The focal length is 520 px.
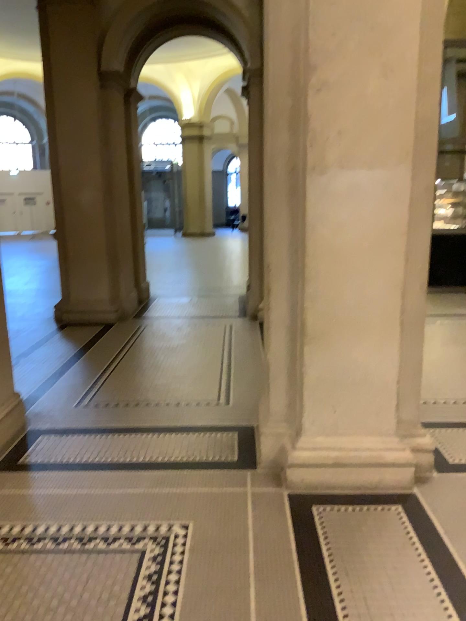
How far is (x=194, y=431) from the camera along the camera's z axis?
141 inches

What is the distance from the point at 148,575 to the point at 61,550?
0.47 metres

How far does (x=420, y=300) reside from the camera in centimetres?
297

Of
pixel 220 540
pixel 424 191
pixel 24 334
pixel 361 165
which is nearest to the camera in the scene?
pixel 220 540

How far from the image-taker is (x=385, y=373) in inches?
112

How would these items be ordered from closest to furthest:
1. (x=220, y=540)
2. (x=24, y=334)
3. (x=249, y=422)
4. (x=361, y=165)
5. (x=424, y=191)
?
(x=220, y=540) < (x=361, y=165) < (x=424, y=191) < (x=249, y=422) < (x=24, y=334)

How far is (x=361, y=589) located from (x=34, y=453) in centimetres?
216

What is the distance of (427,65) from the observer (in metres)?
2.62

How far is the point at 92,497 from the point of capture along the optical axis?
111 inches

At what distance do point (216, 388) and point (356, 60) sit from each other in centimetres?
276

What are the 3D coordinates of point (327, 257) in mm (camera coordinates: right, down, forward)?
(509, -248, 2750)

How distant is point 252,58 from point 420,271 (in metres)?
1.52

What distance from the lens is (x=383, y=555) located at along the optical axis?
2332 millimetres

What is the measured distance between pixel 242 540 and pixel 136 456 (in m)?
1.06

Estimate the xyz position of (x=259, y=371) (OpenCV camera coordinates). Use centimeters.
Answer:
(25, 61, 468)

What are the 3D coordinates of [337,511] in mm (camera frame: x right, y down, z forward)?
(543, 1074, 2664)

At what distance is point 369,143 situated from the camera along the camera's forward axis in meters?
2.62

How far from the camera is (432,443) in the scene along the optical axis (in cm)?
326

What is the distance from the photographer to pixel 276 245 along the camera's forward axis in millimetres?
2807

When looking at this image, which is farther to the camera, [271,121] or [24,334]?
[24,334]

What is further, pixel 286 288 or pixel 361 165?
pixel 286 288

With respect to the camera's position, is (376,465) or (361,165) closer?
(361,165)

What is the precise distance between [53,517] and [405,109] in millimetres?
2739
